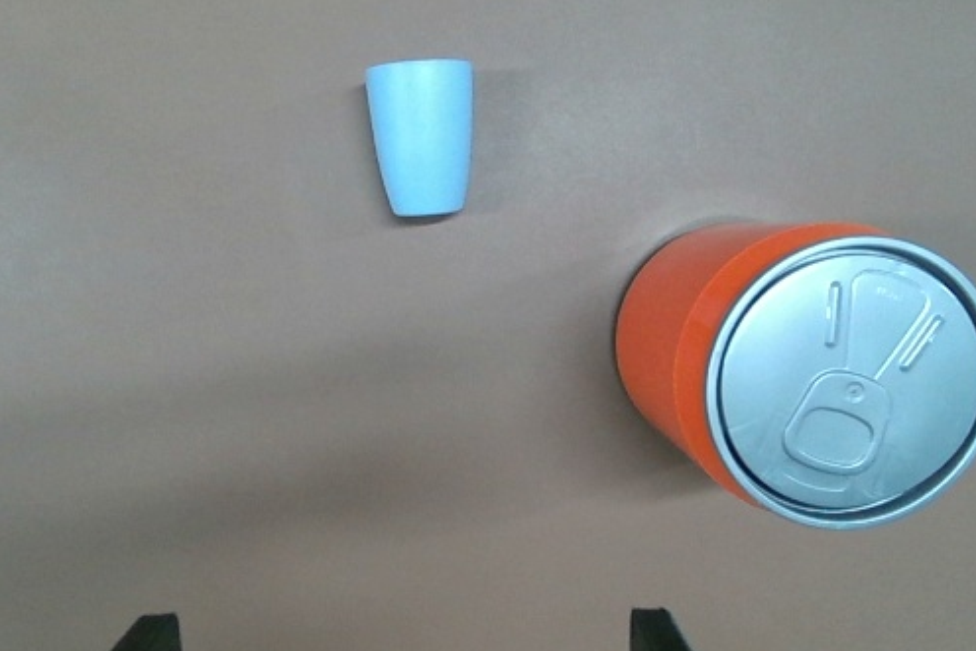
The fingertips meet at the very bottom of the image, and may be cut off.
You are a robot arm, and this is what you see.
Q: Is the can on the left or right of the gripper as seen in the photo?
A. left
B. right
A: B
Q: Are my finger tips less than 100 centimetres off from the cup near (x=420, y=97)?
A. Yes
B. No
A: A
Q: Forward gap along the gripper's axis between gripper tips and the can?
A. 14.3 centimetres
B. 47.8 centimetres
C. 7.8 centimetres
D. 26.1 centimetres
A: D
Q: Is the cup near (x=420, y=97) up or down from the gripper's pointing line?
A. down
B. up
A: B
